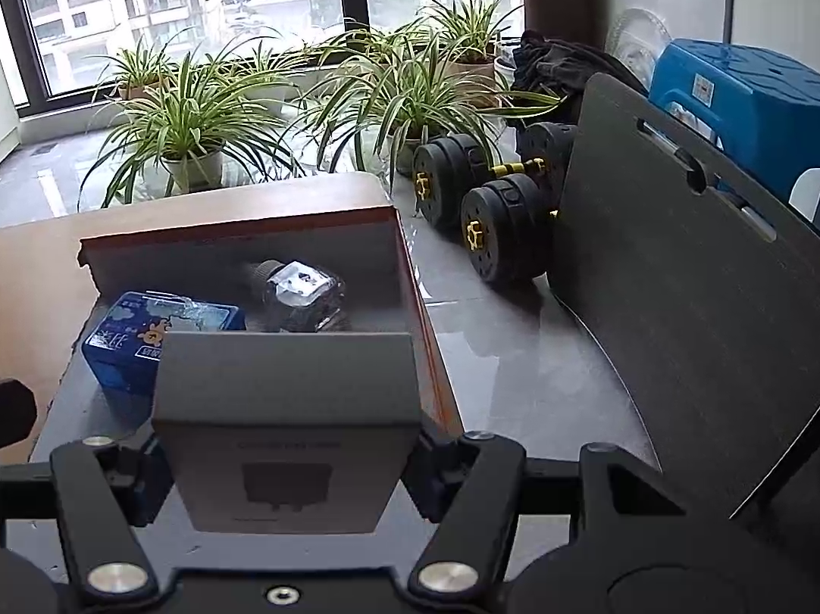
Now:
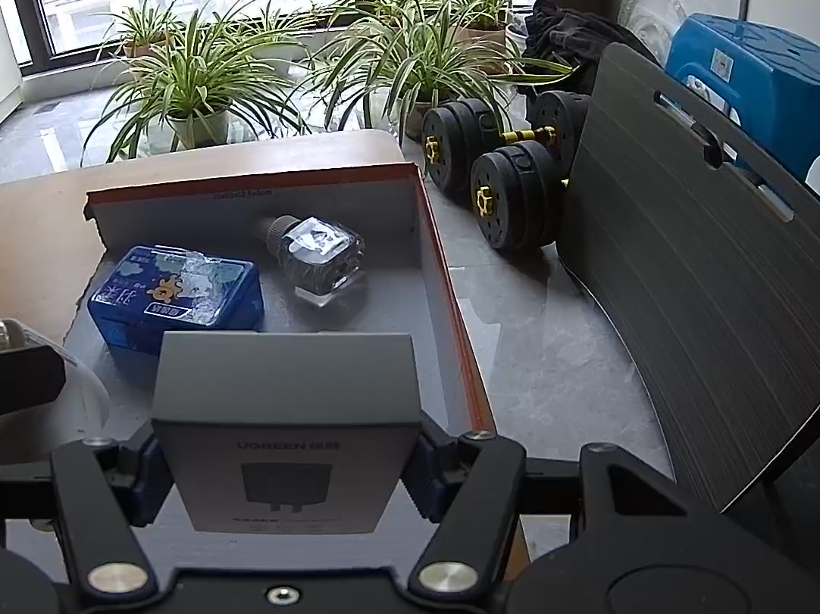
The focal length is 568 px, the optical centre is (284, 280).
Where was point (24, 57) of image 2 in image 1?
[21, 99]
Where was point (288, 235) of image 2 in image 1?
[272, 279]
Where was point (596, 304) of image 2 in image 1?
[588, 333]
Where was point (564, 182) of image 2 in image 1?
[554, 213]
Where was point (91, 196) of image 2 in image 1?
[85, 243]
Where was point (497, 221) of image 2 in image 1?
[487, 255]
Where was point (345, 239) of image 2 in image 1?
[327, 282]
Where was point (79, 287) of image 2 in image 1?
[75, 330]
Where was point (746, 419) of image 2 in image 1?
[737, 440]
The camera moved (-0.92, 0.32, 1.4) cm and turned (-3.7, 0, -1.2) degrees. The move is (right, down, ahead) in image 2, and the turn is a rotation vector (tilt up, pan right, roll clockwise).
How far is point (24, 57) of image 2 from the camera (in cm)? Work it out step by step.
In image 1: (21, 99)
Lens distortion: too large to triangulate
Estimated depth ≈ 183.6 cm
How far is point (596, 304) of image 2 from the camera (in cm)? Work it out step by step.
In image 1: (588, 333)
Lens distortion: too large to triangulate
Estimated depth ≈ 78.4 cm
